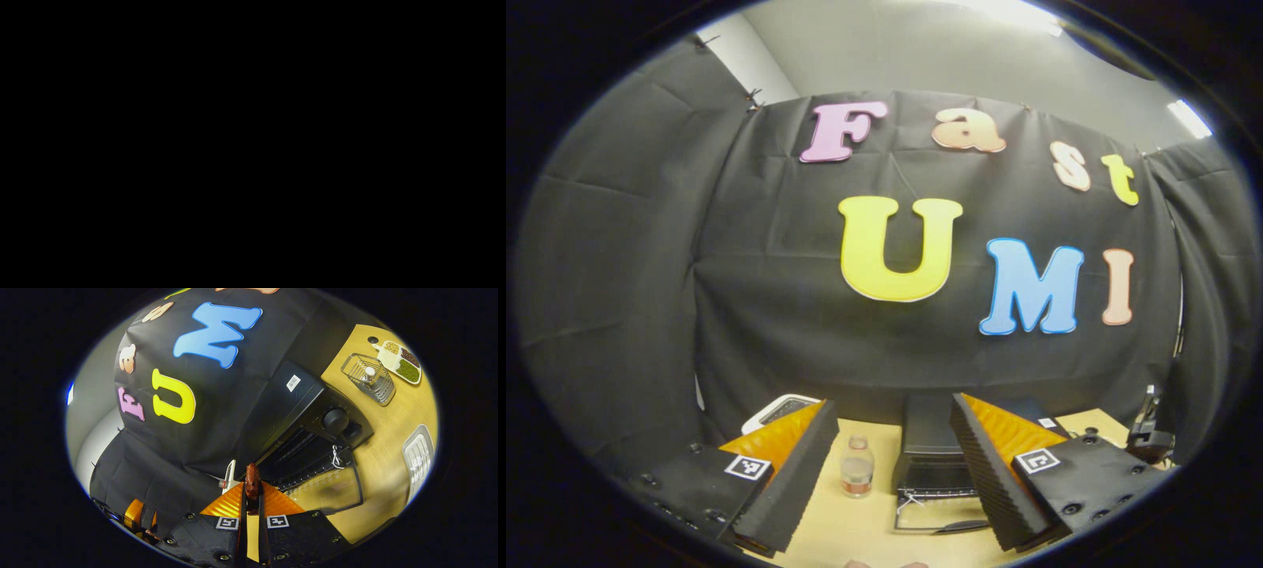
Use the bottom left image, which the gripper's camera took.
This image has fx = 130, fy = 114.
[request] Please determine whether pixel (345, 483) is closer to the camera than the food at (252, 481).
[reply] No.
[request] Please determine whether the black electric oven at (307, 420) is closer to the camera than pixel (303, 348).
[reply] Yes.
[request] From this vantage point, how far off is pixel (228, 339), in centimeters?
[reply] 34.4
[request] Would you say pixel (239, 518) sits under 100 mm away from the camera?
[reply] Yes.
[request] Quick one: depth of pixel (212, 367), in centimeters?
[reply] 43.3
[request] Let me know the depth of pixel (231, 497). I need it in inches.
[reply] 3.8
